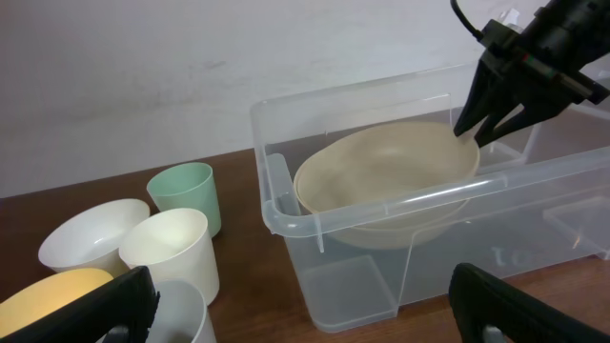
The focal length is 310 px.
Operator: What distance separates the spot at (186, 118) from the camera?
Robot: 23.3 inches
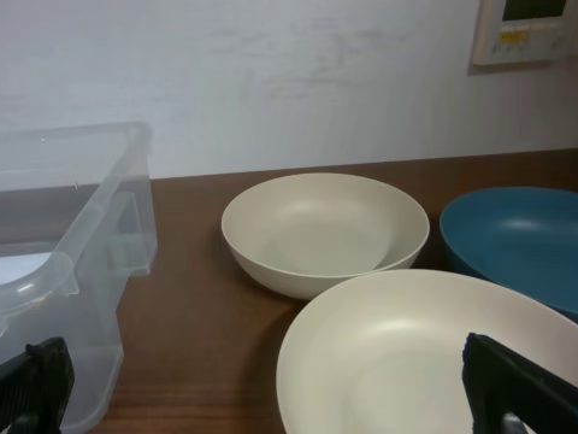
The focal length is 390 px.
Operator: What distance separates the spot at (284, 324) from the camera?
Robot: 13.1 inches
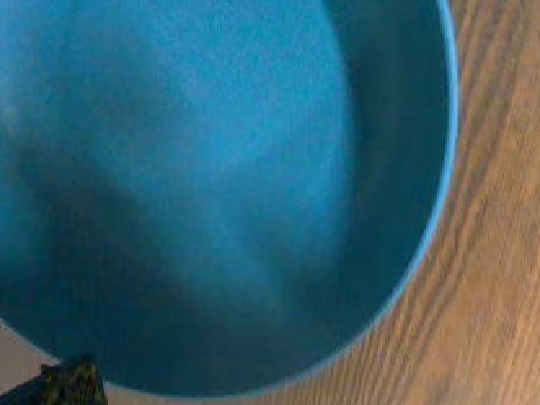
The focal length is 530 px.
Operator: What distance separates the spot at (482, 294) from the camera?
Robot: 7.3 inches
